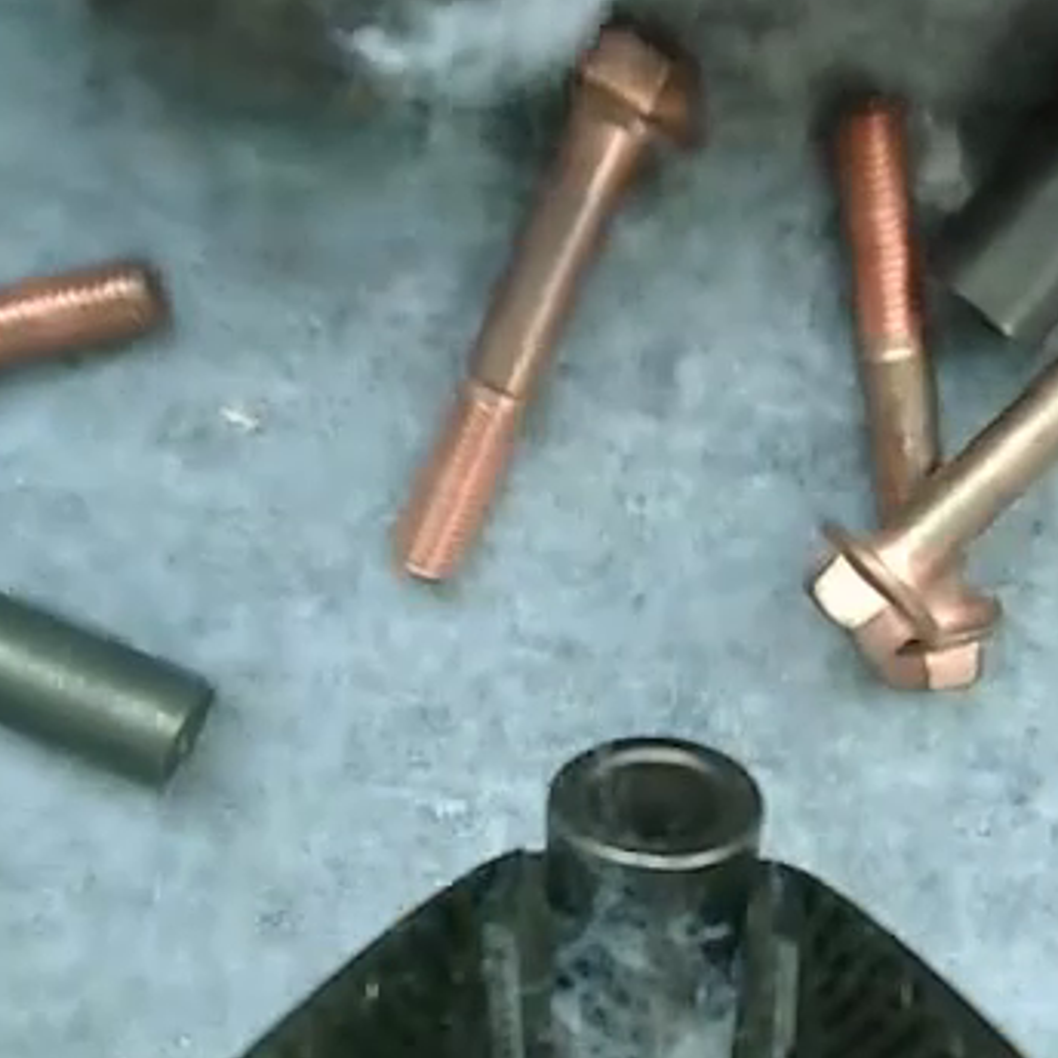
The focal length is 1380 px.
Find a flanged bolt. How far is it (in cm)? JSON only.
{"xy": [1053, 441], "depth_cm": 16.9}
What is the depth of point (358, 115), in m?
0.168
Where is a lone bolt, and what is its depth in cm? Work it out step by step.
Pixel: (539, 284)
Opposite edges: (444, 579), (654, 43)
Size in pixels = √((654 - 444)² + (579 - 43)²) = 576 px
True size ≈ 7.3 cm
Distance = focal length × true size / size in pixels = 1380 × 7.3 / 576 = 17.5 cm
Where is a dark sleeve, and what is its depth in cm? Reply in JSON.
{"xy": [653, 964], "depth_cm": 10.9}
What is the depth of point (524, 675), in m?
0.201
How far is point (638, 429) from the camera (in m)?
0.186
